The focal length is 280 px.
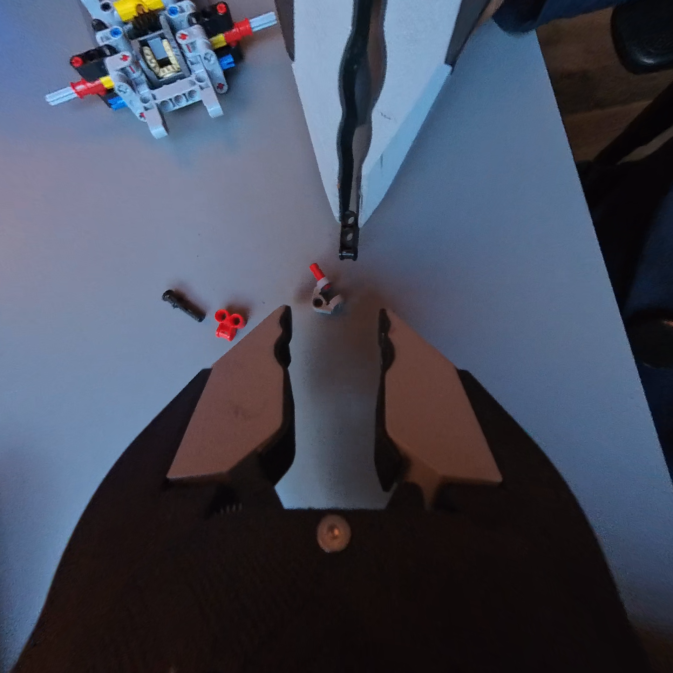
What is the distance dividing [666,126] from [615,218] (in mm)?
322

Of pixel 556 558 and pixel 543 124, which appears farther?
pixel 543 124

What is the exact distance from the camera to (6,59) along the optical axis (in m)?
0.17

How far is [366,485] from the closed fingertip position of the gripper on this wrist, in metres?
0.10

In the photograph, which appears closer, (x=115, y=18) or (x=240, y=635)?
(x=240, y=635)

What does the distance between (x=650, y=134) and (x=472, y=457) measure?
0.57m

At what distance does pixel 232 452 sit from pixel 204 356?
105 millimetres

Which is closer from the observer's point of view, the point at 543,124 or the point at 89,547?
the point at 89,547

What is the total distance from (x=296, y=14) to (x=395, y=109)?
0.05m

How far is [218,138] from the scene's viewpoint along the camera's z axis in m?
0.17

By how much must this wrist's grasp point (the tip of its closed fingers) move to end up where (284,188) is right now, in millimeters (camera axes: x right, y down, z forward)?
(-31, -73, 16)

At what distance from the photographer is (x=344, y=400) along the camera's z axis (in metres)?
0.16

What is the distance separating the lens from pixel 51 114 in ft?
0.56

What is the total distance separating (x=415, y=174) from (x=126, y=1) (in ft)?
0.59

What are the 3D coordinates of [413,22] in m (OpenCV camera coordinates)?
(0.026, -0.106, 0.095)

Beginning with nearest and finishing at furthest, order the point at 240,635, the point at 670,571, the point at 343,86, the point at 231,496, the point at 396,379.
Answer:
1. the point at 240,635
2. the point at 231,496
3. the point at 396,379
4. the point at 343,86
5. the point at 670,571

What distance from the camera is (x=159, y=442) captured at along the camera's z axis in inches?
2.74

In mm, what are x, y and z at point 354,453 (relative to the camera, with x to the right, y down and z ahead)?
(10, 64, 154)

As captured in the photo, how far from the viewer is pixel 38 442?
0.504 ft

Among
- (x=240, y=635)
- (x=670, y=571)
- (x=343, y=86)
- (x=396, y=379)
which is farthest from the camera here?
(x=670, y=571)

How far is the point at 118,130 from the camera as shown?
0.561 feet

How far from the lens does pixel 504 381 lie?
0.517ft

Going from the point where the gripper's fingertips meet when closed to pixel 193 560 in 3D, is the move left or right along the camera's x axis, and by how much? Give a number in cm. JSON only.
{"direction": "left", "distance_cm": 2.3}

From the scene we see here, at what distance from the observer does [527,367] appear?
15.8 cm

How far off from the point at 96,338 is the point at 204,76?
15.7 cm

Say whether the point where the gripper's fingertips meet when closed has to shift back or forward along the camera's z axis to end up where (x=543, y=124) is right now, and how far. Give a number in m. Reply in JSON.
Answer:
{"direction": "forward", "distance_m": 0.020}

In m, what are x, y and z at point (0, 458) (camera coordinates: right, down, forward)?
(-0.182, 0.066, 0.153)
